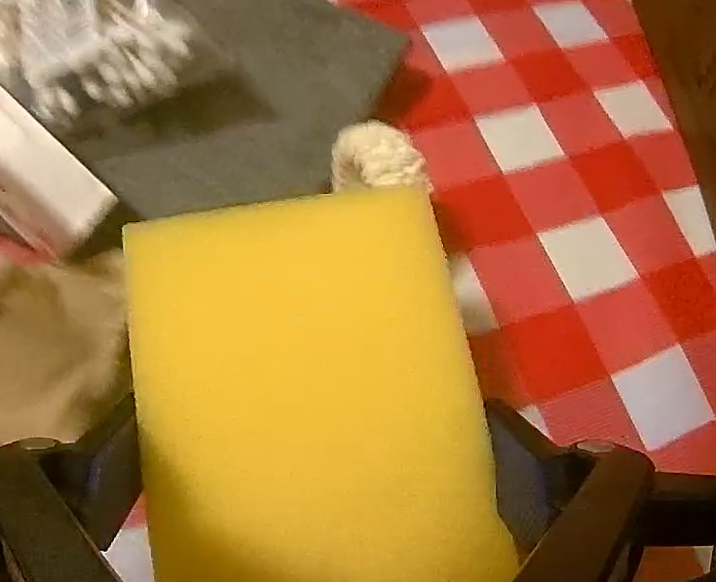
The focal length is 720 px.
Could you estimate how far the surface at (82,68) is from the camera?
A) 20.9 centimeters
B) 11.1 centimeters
A
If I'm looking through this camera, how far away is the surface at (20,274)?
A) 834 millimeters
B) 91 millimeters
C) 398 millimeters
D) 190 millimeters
D
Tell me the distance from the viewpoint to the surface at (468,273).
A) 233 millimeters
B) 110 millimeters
A
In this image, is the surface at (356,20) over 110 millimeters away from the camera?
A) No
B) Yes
B
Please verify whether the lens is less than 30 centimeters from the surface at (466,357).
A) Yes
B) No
A
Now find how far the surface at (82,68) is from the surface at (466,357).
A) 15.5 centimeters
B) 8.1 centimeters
A
